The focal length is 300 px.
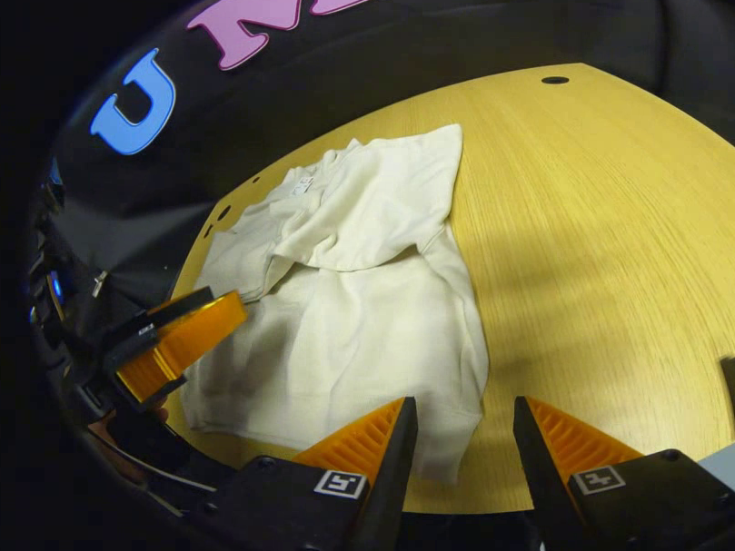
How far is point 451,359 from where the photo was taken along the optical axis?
0.620ft

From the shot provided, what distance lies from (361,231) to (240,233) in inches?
13.03

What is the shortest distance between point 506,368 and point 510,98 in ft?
1.64

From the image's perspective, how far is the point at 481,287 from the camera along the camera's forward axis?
0.702ft

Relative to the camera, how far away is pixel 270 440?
23.6 centimetres

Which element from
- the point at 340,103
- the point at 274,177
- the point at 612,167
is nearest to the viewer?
the point at 612,167

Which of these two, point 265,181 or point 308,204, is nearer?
point 308,204

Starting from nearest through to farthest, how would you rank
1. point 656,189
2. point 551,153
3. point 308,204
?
1. point 656,189
2. point 551,153
3. point 308,204

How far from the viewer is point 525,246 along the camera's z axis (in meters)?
0.21

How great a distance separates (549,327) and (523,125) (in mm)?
329

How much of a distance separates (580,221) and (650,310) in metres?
0.11

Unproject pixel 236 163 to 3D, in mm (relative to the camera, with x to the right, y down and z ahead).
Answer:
(-402, -350, 726)

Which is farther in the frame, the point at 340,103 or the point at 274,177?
the point at 274,177

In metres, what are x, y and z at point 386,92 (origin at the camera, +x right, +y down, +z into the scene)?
(0.007, -0.479, 0.555)

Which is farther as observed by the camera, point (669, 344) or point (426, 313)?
point (426, 313)

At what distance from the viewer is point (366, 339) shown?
238 millimetres

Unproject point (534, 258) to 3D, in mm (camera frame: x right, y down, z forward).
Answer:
(129, -16, 201)

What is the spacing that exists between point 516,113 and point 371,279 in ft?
1.18

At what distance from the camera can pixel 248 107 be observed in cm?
57.9

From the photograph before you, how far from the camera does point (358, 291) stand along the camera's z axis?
28.0 centimetres

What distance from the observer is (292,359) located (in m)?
0.26

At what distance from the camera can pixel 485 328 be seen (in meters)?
0.19

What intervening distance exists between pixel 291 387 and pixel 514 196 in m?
0.30
